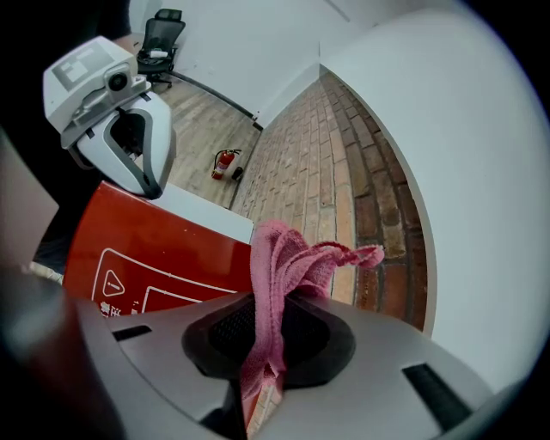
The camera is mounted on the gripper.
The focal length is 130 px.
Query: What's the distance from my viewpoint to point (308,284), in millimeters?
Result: 92 millimeters.
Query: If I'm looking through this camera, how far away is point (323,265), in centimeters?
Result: 8.8 centimeters.
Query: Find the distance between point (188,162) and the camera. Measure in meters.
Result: 1.258 meters.
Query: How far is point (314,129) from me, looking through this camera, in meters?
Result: 0.644 meters.
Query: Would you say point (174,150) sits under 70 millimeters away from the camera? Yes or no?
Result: No.
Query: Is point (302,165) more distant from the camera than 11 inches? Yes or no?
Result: Yes.
